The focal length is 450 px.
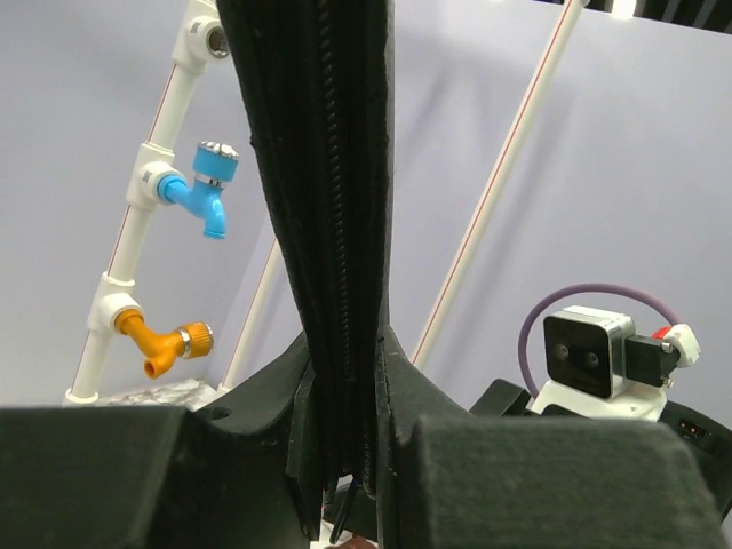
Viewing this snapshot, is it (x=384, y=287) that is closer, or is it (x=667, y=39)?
(x=384, y=287)

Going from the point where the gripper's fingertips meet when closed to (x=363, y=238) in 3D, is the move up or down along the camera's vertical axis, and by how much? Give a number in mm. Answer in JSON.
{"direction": "up", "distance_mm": 26}

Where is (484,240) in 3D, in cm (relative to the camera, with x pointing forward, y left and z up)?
(77.6, -20.0, 6.8)

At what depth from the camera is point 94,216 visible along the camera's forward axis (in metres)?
0.67

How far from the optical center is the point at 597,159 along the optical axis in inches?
27.55

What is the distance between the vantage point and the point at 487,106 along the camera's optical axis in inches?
30.57

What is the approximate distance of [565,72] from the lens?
28.12 inches

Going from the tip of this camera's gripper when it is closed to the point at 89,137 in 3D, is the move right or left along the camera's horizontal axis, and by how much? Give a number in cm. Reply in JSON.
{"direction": "left", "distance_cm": 38.4}

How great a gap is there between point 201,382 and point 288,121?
3.437ft

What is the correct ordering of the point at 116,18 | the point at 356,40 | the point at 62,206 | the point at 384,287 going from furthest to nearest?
the point at 62,206
the point at 116,18
the point at 384,287
the point at 356,40

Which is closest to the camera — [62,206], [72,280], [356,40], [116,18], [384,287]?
[356,40]

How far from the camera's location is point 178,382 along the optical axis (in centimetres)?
97.3

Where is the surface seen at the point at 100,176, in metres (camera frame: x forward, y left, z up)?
(0.652, 0.395, 0.152)

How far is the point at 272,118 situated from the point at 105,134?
70.2cm

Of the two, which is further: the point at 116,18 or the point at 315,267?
the point at 116,18

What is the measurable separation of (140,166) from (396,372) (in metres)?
0.45

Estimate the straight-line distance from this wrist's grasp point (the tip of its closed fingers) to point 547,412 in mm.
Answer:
144

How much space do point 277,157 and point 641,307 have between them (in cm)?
74.6

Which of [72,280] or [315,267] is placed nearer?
[315,267]

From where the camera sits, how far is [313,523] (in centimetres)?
9.7

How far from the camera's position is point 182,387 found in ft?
3.16

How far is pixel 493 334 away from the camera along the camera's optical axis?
772mm

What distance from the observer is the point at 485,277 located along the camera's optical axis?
776mm

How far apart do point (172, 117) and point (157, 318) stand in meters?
0.51

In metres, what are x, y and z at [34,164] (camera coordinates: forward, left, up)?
(0.576, 0.435, 0.151)

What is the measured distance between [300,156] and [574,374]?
223mm

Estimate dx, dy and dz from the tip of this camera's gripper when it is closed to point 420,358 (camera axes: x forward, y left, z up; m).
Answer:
(0.520, -0.083, -0.098)
